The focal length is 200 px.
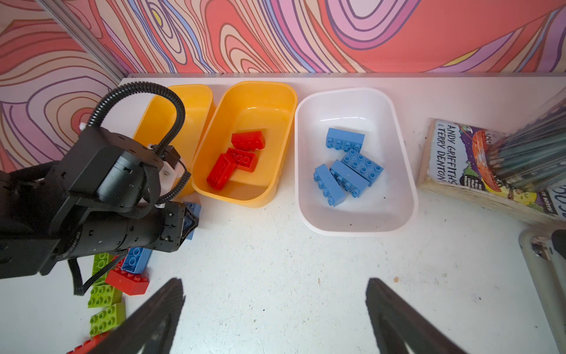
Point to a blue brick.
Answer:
(195, 209)

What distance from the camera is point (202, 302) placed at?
0.329 metres

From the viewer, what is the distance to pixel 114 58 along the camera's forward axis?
640 mm

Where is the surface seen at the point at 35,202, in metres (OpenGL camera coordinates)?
(-0.213, -0.022, -0.179)

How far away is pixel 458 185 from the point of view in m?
0.292

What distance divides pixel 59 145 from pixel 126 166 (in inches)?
23.98

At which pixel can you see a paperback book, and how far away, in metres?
[453, 159], 0.313 metres

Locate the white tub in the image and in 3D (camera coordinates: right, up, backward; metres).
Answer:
(382, 199), at (0.187, -0.037, -0.332)

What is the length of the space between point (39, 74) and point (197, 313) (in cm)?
68.7

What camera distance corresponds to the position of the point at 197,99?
0.486 metres

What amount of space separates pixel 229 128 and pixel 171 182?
209mm

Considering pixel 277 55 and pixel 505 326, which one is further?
pixel 277 55

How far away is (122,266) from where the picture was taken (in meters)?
0.359

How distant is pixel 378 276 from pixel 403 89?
35.2cm

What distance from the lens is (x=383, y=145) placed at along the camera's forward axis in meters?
0.361

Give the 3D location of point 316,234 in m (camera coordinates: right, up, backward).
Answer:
(0.076, -0.091, -0.334)

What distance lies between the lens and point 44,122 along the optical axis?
0.530m

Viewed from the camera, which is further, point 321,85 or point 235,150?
point 321,85

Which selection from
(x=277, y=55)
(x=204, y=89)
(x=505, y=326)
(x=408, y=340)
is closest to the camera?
(x=408, y=340)

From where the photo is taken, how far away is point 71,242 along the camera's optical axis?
182mm
